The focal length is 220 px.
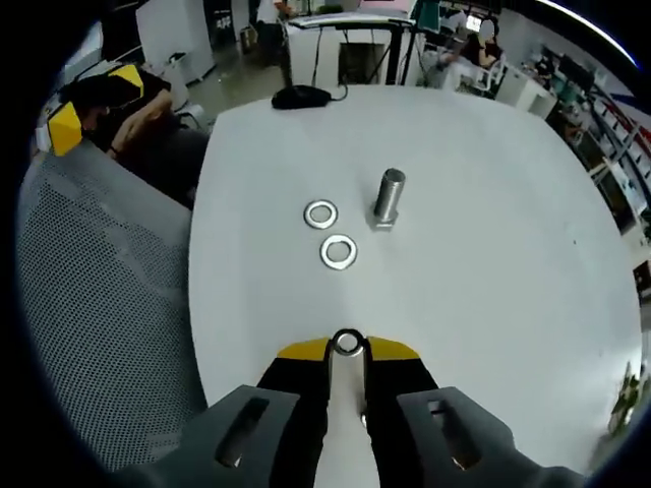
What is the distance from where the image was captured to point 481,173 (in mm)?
272

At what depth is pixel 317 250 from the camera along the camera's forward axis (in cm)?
21.1

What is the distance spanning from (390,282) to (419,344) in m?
0.07

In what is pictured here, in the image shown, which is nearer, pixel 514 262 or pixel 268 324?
pixel 268 324

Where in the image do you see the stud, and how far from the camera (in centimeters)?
[389,198], 18.3 centimeters

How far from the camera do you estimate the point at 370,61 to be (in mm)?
1581

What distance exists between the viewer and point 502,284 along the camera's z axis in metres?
0.19

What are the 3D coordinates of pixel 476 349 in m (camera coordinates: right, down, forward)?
(0.136, 0.106, 0.163)

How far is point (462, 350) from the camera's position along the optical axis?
0.539ft

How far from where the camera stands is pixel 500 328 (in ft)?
0.56

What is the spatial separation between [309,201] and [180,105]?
353.4 cm

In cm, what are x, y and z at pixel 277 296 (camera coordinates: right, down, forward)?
(-5.9, 5.0, 19.0)

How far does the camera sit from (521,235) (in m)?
0.22

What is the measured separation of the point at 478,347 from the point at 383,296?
0.381ft

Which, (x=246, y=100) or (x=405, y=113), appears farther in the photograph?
(x=246, y=100)

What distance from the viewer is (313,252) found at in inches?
8.28

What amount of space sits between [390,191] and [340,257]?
7.9 centimetres
